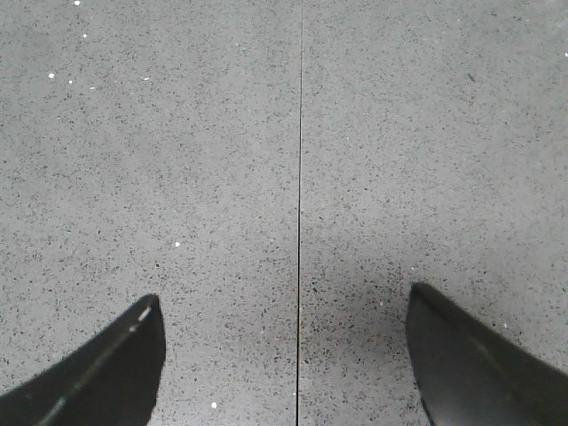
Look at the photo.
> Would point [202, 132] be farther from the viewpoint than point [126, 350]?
yes
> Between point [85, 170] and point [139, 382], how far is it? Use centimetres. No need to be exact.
approx 35 centimeters
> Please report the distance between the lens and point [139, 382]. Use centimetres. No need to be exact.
I'd say 10 centimeters.
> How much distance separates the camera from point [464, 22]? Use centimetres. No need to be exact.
Point [464, 22] sits about 46 centimeters away.
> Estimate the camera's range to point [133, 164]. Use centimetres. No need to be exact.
Somewhere near 40 centimeters.
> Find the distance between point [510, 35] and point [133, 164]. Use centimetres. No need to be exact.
It comes to 40 centimeters.
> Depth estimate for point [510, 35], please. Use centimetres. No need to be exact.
About 46 centimeters.
